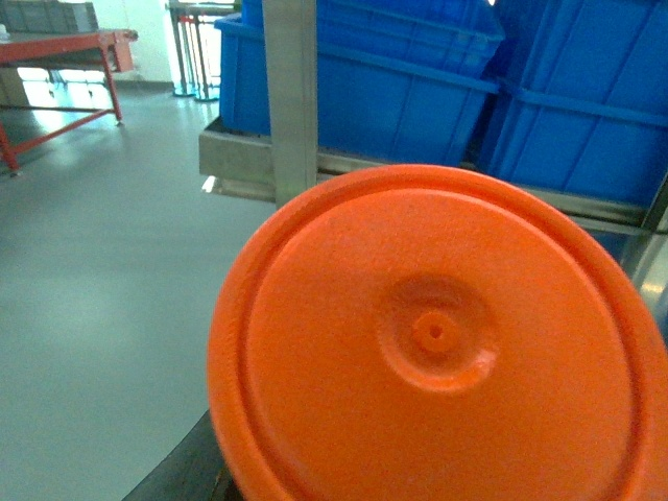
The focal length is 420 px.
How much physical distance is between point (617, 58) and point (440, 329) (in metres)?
0.755

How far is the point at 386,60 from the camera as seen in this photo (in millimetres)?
673

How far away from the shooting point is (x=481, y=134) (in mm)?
812

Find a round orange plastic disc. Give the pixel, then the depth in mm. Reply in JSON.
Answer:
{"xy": [438, 346], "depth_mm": 69}

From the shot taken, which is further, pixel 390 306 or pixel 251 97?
pixel 251 97

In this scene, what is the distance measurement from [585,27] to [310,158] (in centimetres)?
44.4

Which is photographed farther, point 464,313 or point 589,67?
point 589,67

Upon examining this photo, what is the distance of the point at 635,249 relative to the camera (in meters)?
0.704

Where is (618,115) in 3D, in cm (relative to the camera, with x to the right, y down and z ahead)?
(44.1, -23.1, 66.1)

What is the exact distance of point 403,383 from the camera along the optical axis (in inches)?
2.74

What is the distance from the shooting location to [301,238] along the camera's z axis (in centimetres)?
7.1

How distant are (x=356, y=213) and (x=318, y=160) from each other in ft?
2.098

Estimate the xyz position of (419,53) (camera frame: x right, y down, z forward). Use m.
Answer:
(0.127, -0.338, 0.681)

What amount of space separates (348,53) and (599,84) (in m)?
0.396

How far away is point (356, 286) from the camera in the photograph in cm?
7.2

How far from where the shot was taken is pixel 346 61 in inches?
26.92

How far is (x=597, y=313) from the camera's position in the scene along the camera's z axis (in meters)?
0.067
